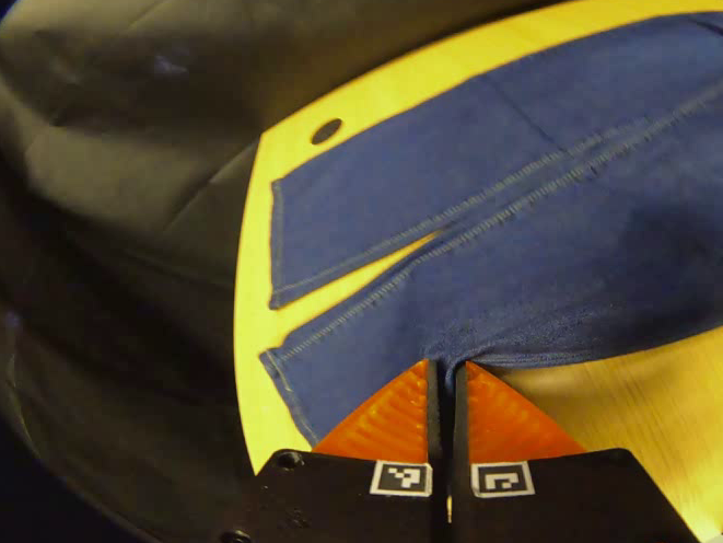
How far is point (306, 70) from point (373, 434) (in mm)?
535

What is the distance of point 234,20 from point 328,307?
45.2 cm

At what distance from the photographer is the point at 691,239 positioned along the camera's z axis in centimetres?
13.9

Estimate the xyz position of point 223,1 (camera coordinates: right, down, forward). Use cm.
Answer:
(-23.0, -39.2, 31.5)

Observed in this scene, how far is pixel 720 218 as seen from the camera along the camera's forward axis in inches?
5.05

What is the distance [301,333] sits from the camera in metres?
0.295

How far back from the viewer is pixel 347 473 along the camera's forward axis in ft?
0.261

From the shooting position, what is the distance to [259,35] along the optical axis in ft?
1.247

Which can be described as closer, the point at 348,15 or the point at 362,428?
the point at 362,428

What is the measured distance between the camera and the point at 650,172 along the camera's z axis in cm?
16.9

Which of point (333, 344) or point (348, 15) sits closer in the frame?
point (333, 344)

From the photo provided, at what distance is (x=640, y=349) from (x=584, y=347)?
0.034 m

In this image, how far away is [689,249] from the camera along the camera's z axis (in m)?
0.139

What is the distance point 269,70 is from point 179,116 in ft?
0.572

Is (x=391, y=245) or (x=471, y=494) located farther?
(x=391, y=245)

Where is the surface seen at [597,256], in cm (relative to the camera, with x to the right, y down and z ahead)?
(13.9, -0.7, 17.4)

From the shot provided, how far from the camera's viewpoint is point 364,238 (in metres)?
0.304
